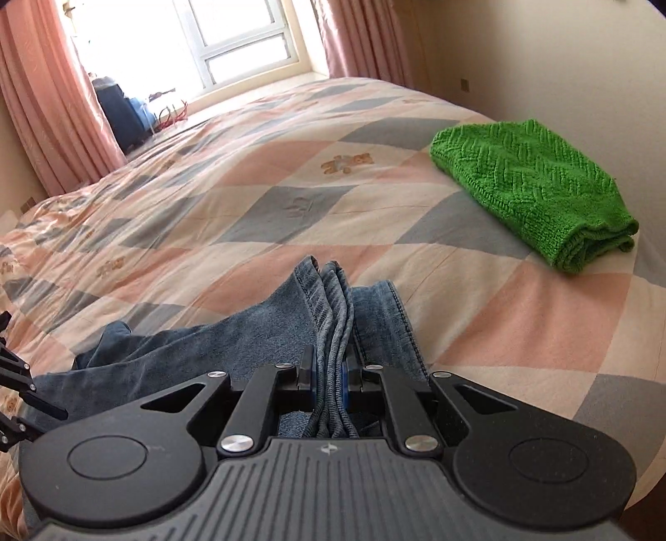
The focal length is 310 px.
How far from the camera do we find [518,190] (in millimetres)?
274

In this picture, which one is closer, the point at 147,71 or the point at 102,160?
the point at 102,160

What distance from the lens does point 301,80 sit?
189.8 centimetres

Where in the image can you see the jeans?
[328,300]

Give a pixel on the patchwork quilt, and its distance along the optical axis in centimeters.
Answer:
(271, 187), 47.5 centimeters

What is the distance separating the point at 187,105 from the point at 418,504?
2687 millimetres

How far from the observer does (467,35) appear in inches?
50.62

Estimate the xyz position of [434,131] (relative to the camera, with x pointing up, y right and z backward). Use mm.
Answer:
(257, 183, -477)

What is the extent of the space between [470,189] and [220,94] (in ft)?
8.174

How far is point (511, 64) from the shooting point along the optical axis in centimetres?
110.6

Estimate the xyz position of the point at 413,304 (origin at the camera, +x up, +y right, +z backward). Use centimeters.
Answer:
(-2.2, 7.3, -26.6)

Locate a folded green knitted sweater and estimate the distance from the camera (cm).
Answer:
[537,187], 26.8 cm

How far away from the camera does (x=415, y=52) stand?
151.0 cm

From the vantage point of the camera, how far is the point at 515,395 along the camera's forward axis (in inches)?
7.08

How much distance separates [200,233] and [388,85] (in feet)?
2.521

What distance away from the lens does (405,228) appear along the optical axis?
1.094ft

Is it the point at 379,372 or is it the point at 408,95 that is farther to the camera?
the point at 408,95

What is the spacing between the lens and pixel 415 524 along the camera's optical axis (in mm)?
35

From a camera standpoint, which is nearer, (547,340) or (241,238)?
(547,340)

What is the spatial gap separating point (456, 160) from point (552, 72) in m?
1.240
